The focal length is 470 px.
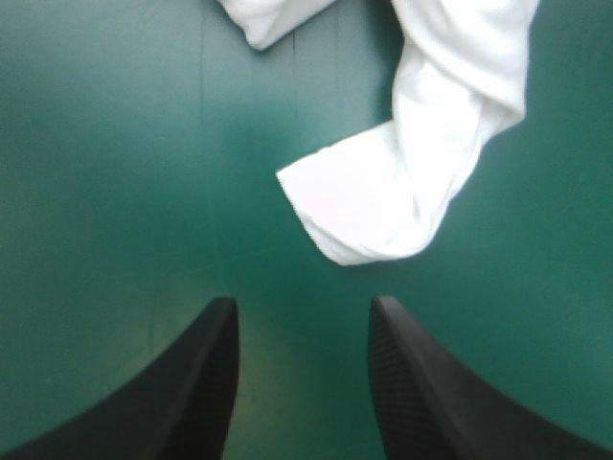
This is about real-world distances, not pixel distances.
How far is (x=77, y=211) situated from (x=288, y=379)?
9.8 centimetres

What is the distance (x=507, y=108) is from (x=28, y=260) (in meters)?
0.173

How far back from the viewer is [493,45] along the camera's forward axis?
0.144 metres

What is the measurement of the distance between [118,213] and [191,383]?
104 millimetres

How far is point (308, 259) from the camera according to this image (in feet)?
0.568

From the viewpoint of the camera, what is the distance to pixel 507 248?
175mm

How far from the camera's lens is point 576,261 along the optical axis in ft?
0.583

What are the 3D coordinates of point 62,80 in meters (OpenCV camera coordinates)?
(-0.080, -0.042, 0.160)

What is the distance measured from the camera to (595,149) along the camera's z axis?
171 millimetres

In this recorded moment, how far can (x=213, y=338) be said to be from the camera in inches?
3.68

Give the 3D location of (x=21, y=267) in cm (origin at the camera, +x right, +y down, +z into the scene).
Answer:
(-9.9, 2.2, 16.9)

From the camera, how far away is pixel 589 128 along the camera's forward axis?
0.556ft

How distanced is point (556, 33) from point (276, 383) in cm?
16.0

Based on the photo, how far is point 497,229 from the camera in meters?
0.174

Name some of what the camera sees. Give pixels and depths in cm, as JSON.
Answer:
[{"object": "T-shirt", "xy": [459, 86], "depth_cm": 15.3}]
